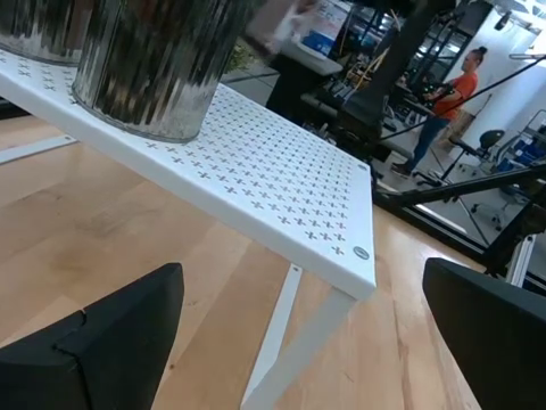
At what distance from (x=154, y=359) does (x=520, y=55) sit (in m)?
3.844

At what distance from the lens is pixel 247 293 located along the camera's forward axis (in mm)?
353

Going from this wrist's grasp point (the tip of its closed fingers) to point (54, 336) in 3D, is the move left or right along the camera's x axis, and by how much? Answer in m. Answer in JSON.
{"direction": "left", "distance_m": 0.047}

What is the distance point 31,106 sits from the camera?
190 mm

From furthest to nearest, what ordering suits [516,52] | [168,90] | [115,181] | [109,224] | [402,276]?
[516,52]
[402,276]
[115,181]
[109,224]
[168,90]

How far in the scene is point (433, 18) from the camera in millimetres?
609

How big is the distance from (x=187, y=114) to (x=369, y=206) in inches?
5.77

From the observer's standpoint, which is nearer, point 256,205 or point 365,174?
point 256,205

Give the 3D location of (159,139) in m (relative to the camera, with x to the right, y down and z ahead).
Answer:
(-0.064, -0.037, 0.206)

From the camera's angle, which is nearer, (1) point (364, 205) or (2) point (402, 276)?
(1) point (364, 205)

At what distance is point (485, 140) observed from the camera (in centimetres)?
327.3

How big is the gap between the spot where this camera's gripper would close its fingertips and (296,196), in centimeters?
12.2

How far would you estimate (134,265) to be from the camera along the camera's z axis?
1.033 ft

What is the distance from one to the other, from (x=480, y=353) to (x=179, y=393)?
21.1 centimetres

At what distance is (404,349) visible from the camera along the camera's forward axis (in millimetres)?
390

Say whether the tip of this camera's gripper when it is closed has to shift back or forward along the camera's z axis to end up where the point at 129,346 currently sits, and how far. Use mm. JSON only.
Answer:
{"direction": "back", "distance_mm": 36}

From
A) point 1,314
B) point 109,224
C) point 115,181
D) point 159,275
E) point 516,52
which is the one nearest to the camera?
point 159,275

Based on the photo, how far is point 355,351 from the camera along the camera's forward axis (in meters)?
0.352

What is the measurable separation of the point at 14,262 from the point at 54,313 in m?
0.055

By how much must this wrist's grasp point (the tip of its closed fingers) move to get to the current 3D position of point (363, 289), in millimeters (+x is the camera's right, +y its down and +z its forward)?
(37, 22, 75)

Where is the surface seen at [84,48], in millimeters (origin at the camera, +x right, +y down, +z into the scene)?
(-100, -83, 194)

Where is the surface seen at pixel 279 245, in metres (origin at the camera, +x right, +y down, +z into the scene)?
(0.003, 0.020, 0.186)

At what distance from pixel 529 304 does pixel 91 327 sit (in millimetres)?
85

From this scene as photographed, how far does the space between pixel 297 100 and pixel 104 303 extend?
42.13 inches

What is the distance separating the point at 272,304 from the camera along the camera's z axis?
35.4 centimetres

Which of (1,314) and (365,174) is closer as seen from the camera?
(1,314)

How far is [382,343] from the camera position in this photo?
38.1cm
